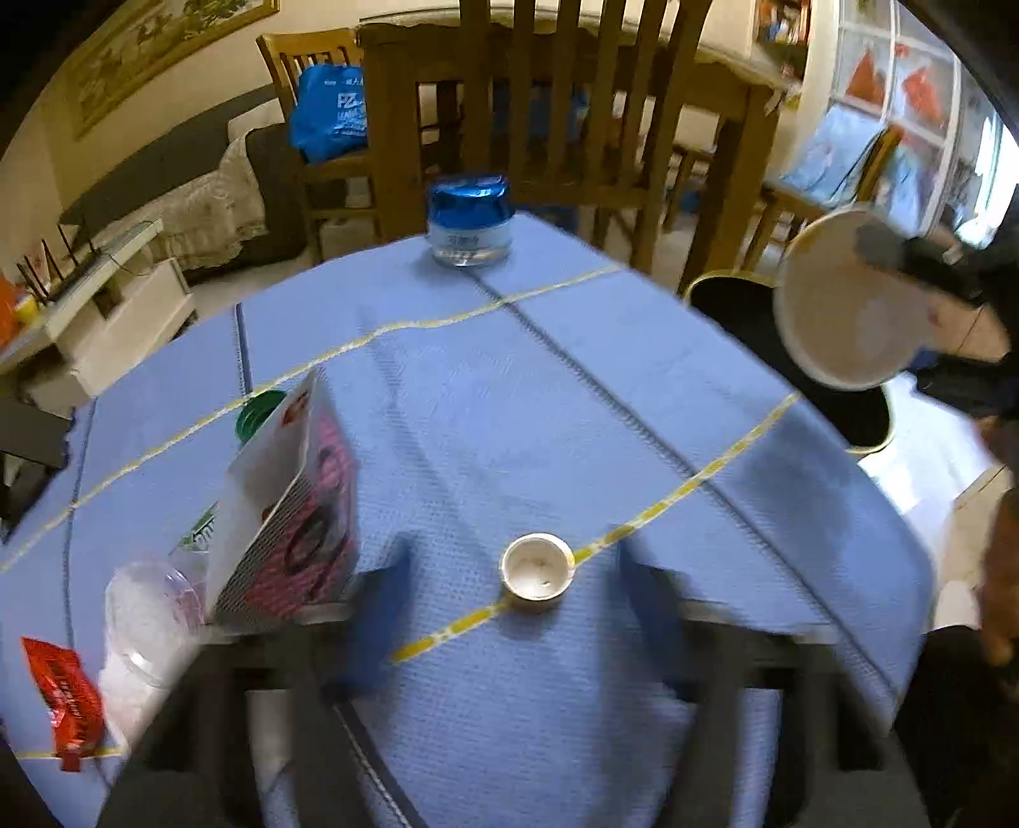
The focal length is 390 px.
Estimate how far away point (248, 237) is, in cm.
111.5
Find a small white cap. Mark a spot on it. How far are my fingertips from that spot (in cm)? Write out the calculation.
Where the fingertips would meet: at (511, 540), depth ≈ 13.1 cm
Small white cap: at (537, 573), depth ≈ 12.5 cm
Ahead = object depth - fingertip depth = 12.5 - 13.1 = -0.6 cm
Right of the fingertips ≈ 0.9 cm
Down from the fingertips ≈ 1.0 cm
Total distance = sqrt(ahead^2 + right^2 + down^2) = sqrt((-0.6)^2 + 0.9^2 + 1.0^2) = 1.5 cm
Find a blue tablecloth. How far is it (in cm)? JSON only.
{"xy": [509, 407], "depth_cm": 18.0}
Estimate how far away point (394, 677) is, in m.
0.105
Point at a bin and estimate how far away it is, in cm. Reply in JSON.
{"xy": [745, 318], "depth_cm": 38.4}
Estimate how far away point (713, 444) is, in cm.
17.0
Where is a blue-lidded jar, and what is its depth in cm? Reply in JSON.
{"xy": [468, 220], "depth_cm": 23.9}
